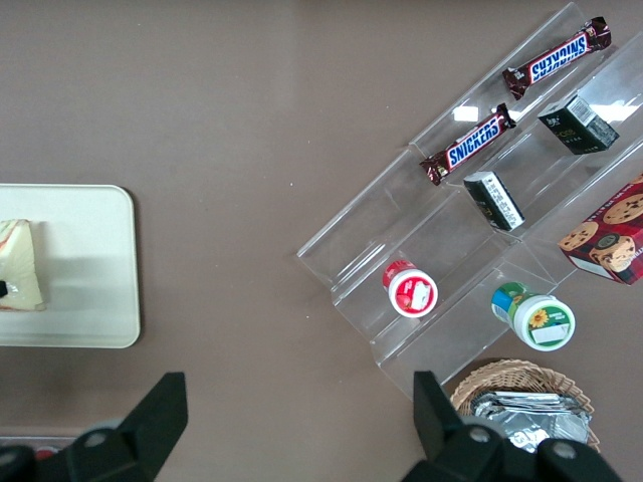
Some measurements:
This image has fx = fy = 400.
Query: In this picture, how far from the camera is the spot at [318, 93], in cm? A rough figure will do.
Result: about 58 cm
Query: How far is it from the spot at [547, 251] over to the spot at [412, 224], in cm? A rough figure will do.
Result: about 18 cm
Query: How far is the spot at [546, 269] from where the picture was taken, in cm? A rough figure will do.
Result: about 51 cm
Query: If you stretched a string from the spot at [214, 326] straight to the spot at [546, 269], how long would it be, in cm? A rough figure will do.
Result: about 48 cm
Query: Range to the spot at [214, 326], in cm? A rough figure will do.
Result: about 63 cm
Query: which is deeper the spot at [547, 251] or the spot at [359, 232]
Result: the spot at [359, 232]
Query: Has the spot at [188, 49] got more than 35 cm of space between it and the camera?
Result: yes
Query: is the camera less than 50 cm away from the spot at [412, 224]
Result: no
